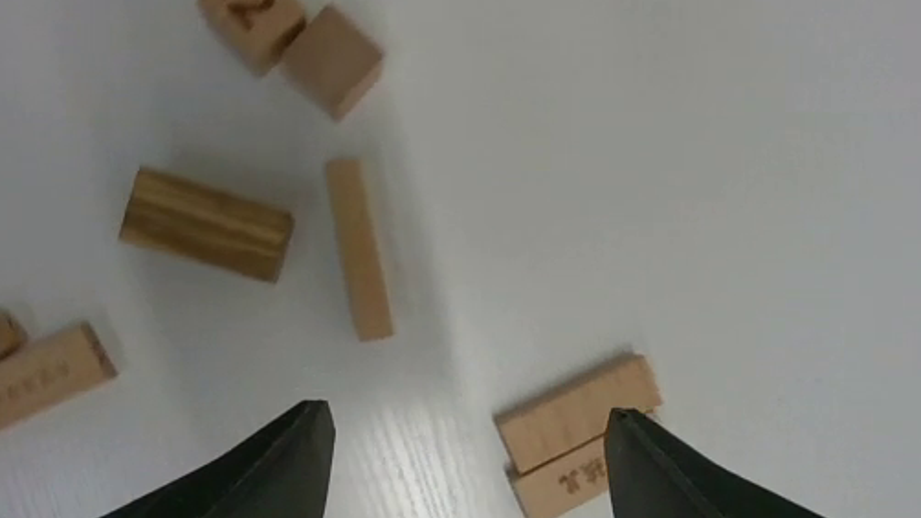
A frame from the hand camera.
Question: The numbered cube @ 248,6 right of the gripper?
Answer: Nope.

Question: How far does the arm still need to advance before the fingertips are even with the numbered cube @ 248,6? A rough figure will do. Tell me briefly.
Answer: The numbered cube @ 248,6: 20 cm.

